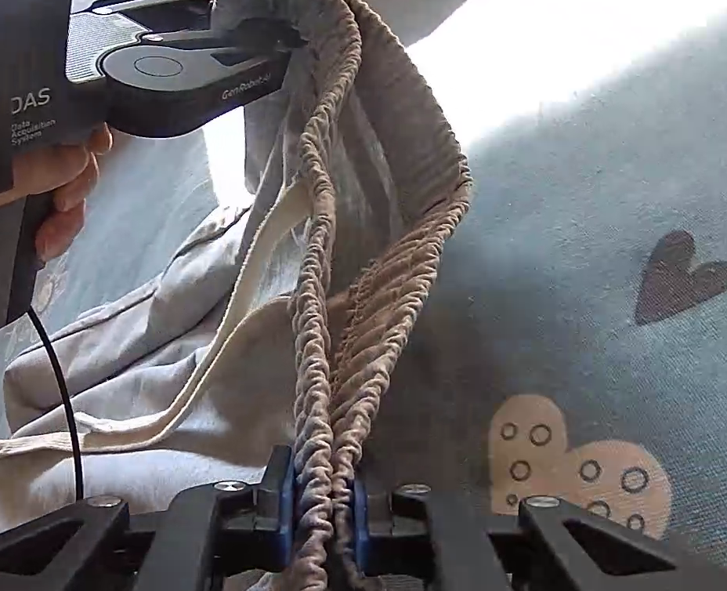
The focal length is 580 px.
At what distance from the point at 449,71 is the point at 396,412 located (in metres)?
0.225

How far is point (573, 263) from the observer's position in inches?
8.91

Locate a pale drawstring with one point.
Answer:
[203,361]

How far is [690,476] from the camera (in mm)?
155

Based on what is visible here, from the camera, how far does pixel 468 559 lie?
73mm

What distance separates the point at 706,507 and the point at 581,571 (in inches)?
4.49

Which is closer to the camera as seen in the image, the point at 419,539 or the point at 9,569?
the point at 9,569

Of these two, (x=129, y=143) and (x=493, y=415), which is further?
(x=129, y=143)

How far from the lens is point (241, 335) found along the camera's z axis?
22.3 cm

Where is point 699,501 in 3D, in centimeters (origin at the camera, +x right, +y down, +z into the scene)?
(10.4, 6.1, 14.9)

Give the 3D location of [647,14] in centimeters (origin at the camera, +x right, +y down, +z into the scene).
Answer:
(15.1, -14.9, 25.6)

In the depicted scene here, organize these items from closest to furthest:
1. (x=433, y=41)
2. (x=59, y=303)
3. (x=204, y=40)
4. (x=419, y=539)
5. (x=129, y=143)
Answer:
1. (x=419, y=539)
2. (x=204, y=40)
3. (x=433, y=41)
4. (x=59, y=303)
5. (x=129, y=143)

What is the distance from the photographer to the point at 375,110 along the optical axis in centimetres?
18.8

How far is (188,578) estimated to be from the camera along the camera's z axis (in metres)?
0.065

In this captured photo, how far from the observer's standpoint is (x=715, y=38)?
0.218 metres

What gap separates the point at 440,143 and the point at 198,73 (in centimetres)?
8.7

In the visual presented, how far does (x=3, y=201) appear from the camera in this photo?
0.637 ft
